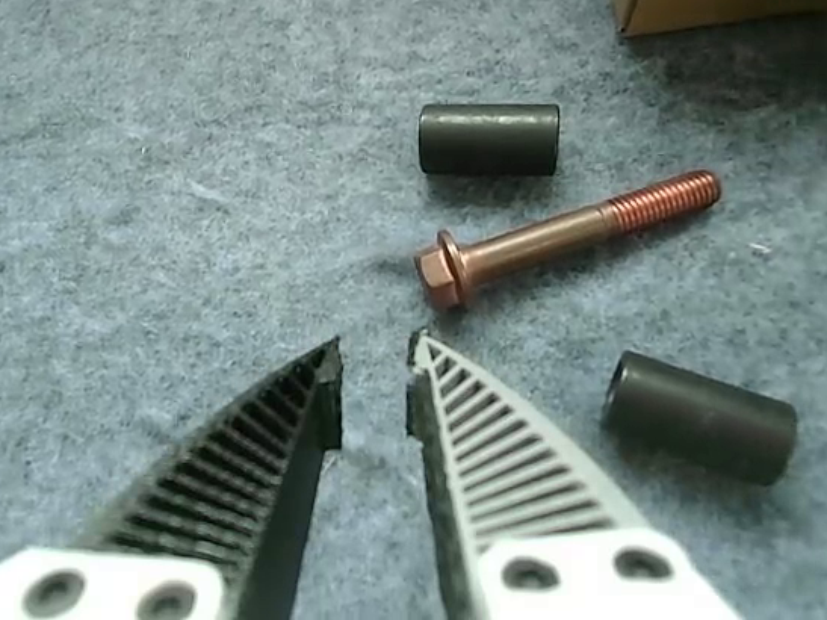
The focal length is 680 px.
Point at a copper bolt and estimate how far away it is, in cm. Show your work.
Pixel: (451, 271)
Edge pixels: (422, 279), (696, 171)
Apparent size = sqrt((696 - 422)^2 + (279 - 171)^2) = 295 px
True size ≈ 7.3 cm
Depth = focal length * true size / apparent size = 680 * 7.3 / 295 = 16.8 cm
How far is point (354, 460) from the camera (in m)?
0.161
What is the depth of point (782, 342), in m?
0.154
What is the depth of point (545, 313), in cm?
16.5
